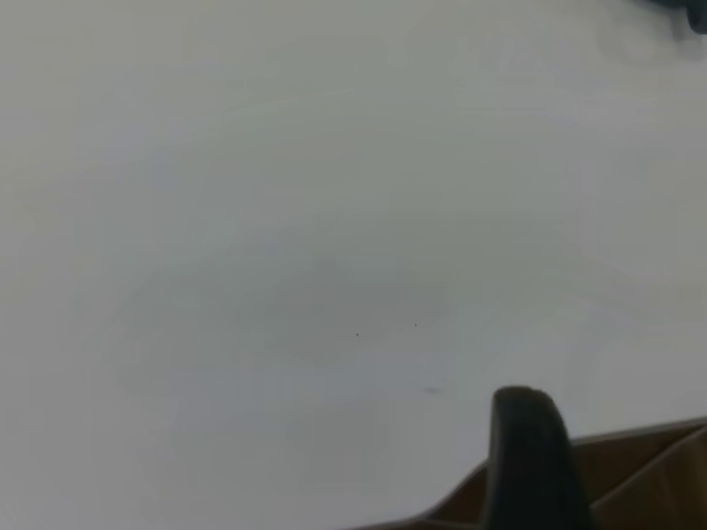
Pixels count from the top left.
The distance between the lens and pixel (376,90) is 21.6 in.
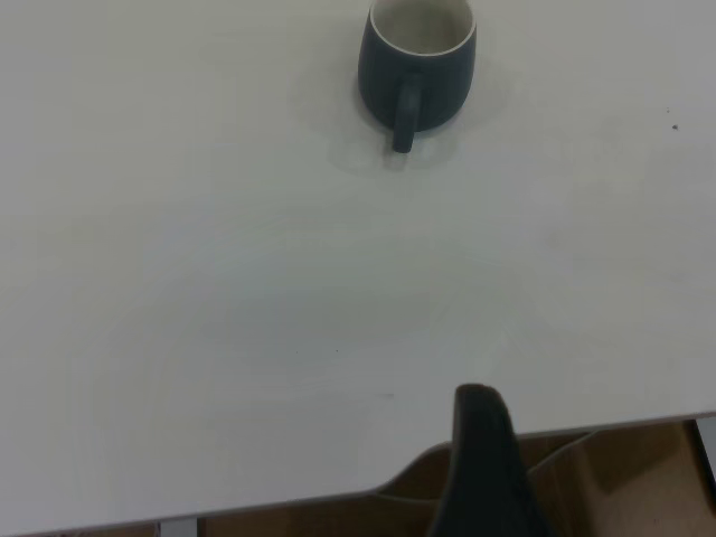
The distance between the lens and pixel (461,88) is 21.2 in.
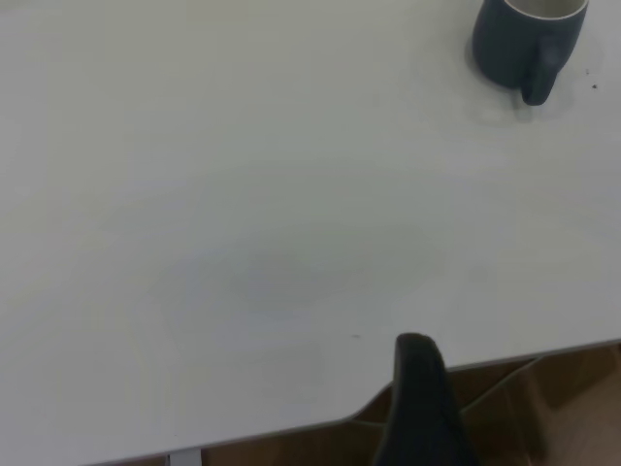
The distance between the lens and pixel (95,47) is 23.5 in.
